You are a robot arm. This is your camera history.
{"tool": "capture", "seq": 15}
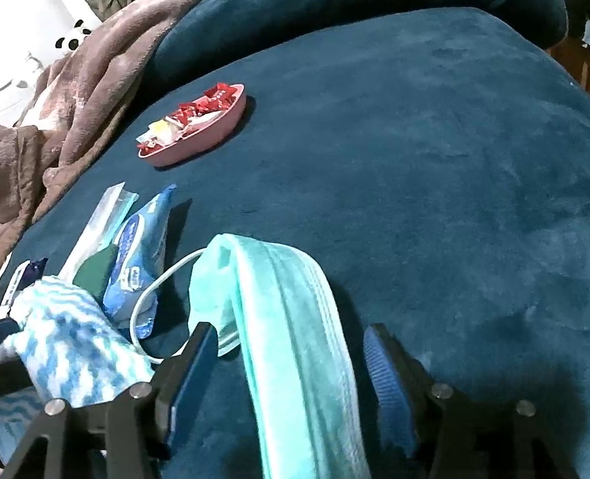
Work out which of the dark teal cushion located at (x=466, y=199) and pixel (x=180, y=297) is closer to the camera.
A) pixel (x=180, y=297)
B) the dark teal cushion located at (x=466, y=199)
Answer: B
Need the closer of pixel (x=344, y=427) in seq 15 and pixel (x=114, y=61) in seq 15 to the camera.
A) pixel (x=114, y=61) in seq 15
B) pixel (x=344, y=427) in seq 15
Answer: B
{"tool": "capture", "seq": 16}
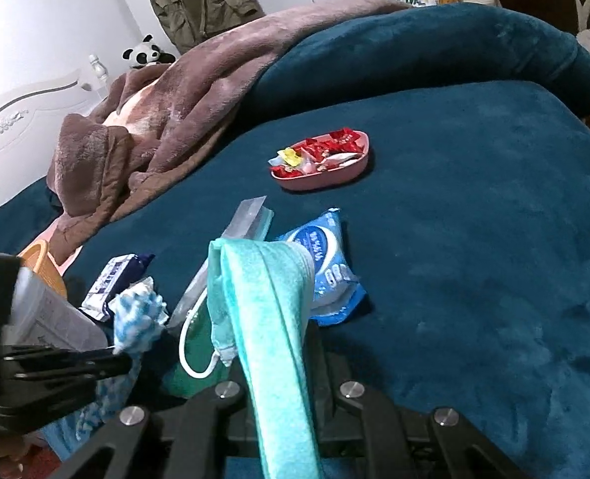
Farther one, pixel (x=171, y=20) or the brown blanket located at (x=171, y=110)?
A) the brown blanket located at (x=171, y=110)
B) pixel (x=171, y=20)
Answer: B
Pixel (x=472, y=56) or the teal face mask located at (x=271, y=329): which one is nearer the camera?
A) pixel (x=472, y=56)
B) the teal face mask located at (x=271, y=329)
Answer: B
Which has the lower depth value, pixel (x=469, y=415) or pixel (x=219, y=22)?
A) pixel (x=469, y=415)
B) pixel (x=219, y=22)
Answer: A
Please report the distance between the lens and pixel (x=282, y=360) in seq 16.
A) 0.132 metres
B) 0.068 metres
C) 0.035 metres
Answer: B
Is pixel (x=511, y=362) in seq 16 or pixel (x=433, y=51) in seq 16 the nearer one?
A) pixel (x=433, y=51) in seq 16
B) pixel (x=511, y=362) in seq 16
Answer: B
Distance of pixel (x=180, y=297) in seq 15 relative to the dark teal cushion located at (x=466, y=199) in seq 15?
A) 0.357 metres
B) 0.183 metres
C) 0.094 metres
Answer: B
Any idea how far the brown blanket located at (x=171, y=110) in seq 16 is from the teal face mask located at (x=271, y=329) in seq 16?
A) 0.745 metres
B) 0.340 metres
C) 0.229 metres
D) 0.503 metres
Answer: A
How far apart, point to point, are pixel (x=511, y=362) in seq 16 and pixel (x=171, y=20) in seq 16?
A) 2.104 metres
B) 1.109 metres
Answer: A
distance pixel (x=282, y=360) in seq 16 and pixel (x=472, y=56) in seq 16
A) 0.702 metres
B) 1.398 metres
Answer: A
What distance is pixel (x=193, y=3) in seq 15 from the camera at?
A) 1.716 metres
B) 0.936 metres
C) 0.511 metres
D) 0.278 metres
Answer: C
